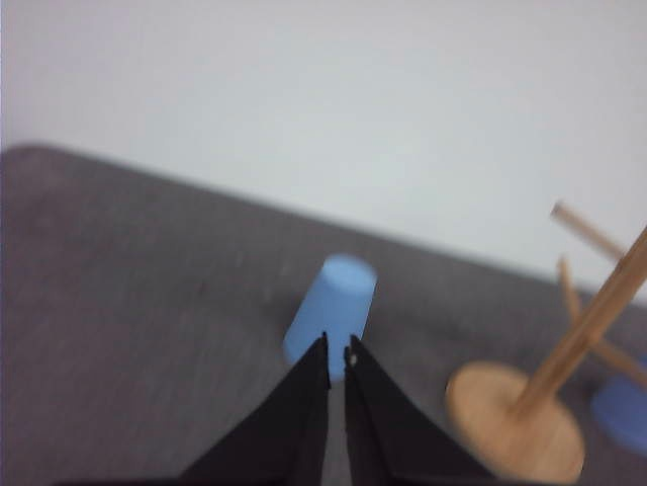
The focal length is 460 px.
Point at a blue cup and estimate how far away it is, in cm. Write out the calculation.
Location: (336, 304)
Edges: (303, 300), (363, 328)
Size in the image = sqrt((363 - 303)^2 + (328 - 300)^2) = 66 px
Actual size ≈ 6.8 cm
Distance from the camera = focal length * actual size / size in the image = 460 * 6.8 / 66 = 47.4 cm
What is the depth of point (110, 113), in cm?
72.4
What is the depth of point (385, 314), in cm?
61.3
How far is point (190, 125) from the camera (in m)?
0.733
